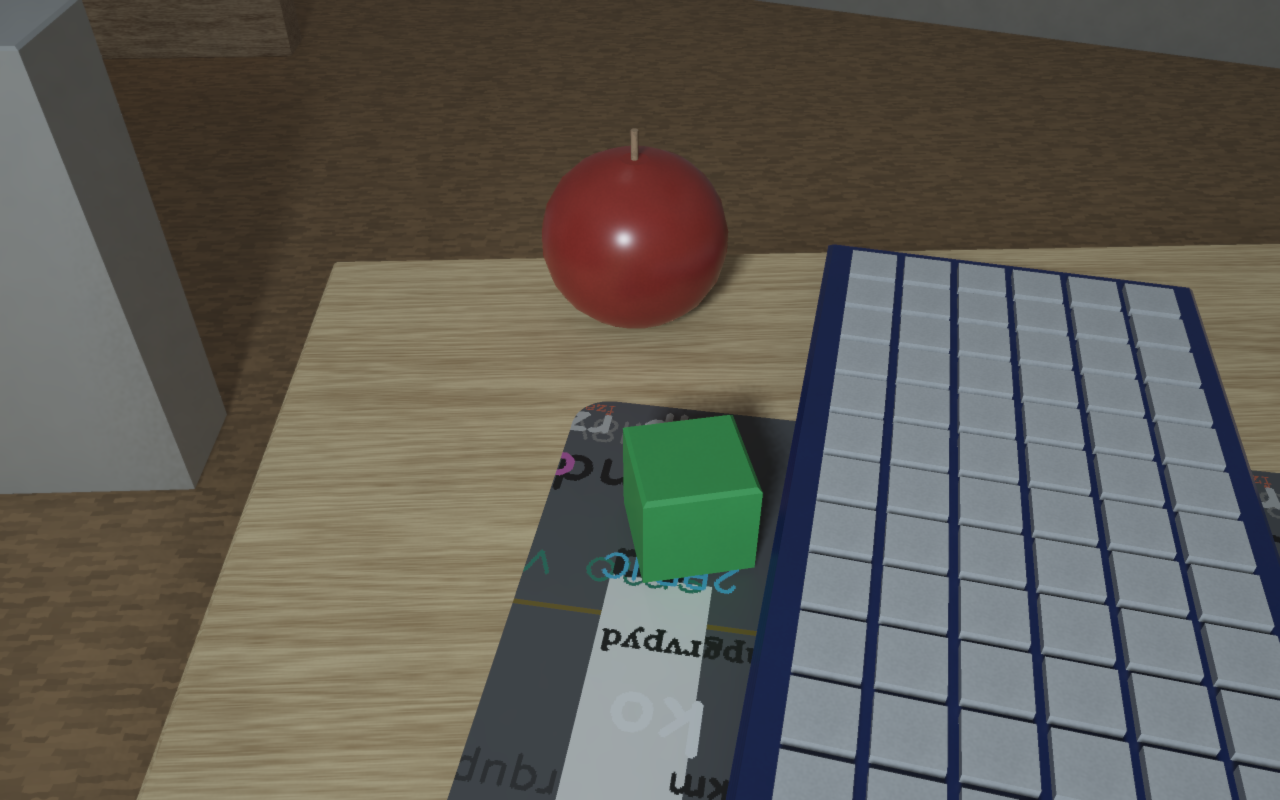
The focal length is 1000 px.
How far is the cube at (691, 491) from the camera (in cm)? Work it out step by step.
Real span ≈ 4.2 cm
Edges: (682, 421), (703, 574)
Span in the image = √((703 - 682)² + (574 - 421)²) = 154 px
Distance from the camera = focal length · real span / span in the image = 1000 · 4.2 / 154 = 27.3 cm
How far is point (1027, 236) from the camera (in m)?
2.024
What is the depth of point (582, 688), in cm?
24.6
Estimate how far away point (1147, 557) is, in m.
0.256
